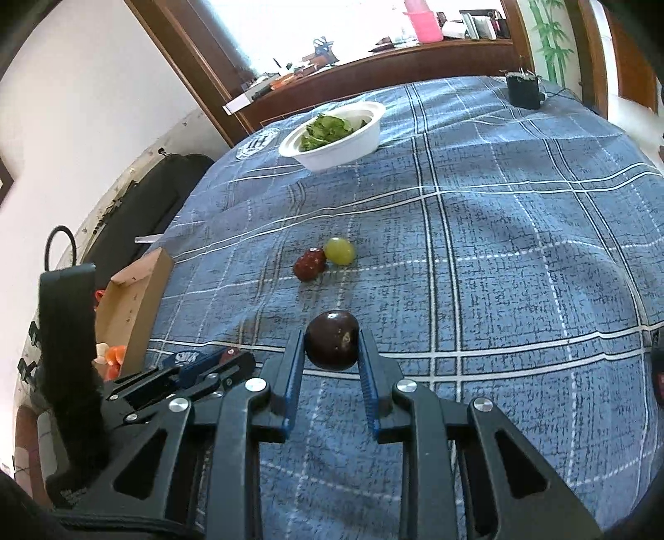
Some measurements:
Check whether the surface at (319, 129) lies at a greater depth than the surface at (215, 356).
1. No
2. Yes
2
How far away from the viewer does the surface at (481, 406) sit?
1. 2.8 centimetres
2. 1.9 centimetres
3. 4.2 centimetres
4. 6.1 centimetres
4
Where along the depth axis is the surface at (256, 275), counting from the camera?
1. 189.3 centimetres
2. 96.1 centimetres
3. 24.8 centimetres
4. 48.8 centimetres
3
